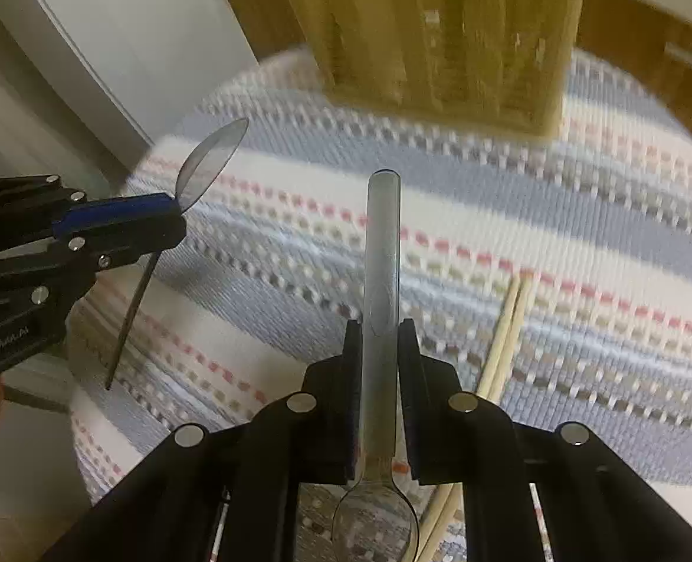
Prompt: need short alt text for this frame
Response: Two robot grippers with utensils over a striped woven cloth, with a pair of thin sticks lying on it.

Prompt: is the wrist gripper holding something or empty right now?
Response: Holding something

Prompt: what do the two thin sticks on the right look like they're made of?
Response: They look like pale wood or bamboo.

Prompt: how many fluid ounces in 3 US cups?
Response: 3 US cups is 24 US fluid ounces.

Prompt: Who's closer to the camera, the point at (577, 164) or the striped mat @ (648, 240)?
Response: the striped mat @ (648, 240)

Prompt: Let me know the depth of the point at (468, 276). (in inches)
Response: ~7.5 inches

